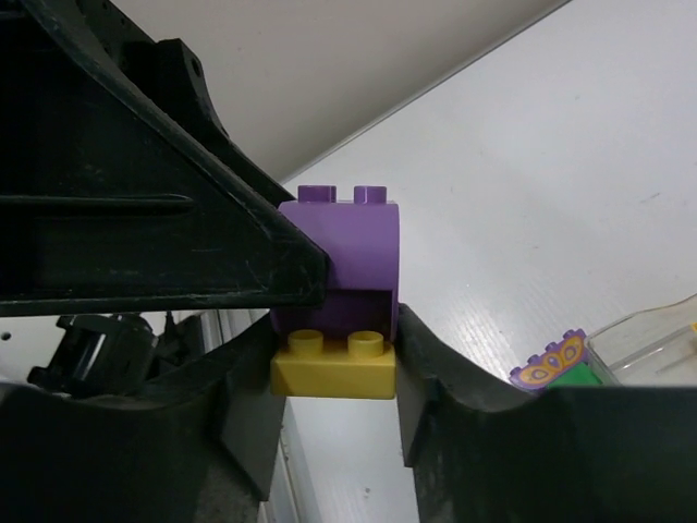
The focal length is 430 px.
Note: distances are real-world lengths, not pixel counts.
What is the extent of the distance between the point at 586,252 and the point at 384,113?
35.7cm

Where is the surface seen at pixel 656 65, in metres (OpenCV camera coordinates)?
(0.310, -0.200, 0.439)

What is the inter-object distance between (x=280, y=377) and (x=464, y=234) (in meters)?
0.347

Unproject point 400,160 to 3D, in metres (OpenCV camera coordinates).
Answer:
(0.052, -0.120, 0.524)

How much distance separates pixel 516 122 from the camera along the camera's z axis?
0.477m

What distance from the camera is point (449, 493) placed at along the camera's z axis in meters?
0.062

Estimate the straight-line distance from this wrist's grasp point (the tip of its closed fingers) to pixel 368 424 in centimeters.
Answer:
24.7

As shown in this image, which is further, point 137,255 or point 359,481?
point 359,481

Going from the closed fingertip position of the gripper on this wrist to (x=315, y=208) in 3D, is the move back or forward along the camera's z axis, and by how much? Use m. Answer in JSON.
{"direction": "back", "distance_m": 0.040}

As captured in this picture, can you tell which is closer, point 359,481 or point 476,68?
point 359,481

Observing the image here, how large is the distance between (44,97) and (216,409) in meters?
0.081

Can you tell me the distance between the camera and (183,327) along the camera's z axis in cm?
50.4

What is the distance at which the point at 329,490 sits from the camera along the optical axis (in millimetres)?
347

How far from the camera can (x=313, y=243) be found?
0.099 metres

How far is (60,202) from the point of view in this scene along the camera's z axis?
0.091 metres

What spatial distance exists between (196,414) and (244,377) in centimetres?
2.4

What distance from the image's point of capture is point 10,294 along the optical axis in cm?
9.0

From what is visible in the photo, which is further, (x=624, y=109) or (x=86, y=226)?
(x=624, y=109)

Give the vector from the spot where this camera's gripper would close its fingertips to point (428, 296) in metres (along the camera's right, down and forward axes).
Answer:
(0.073, 0.017, 0.256)

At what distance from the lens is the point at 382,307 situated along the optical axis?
11.4 centimetres

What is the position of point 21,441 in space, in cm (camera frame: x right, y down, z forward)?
(-2.8, 1.5, 3.5)

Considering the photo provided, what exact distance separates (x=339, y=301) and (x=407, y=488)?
4.7 centimetres

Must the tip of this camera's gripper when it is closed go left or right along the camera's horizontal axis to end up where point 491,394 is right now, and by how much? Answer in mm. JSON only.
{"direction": "right", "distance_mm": 28}

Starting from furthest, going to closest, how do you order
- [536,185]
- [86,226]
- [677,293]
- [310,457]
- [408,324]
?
1. [536,185]
2. [310,457]
3. [677,293]
4. [408,324]
5. [86,226]

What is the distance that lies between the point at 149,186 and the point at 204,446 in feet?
0.195

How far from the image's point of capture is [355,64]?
579 mm

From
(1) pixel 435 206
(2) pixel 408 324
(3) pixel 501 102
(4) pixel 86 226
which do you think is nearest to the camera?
(4) pixel 86 226
